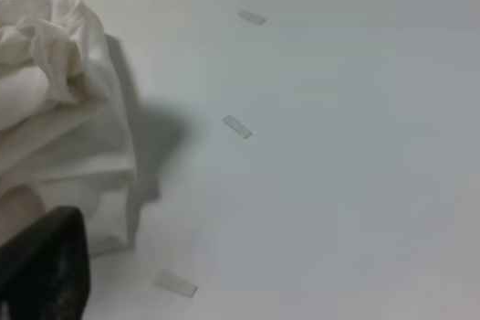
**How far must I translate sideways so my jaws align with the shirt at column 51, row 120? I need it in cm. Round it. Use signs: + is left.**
13

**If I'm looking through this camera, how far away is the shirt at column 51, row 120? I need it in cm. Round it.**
31

